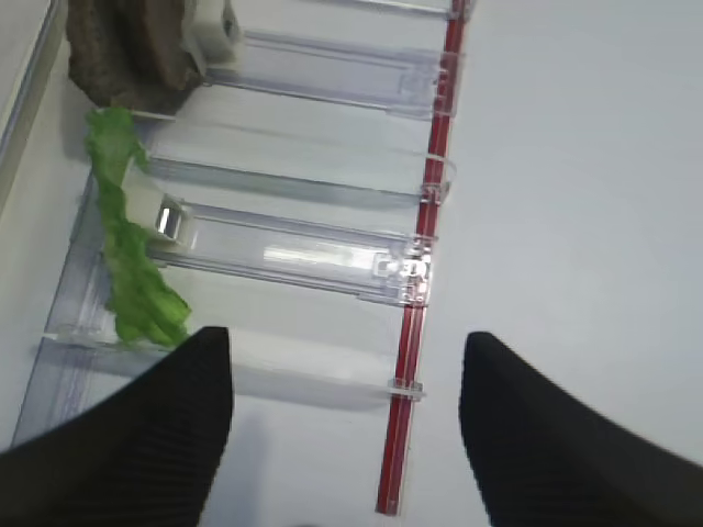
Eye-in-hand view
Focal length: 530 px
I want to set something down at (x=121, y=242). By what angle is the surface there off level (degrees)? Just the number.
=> 58
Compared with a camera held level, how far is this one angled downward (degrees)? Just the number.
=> 78
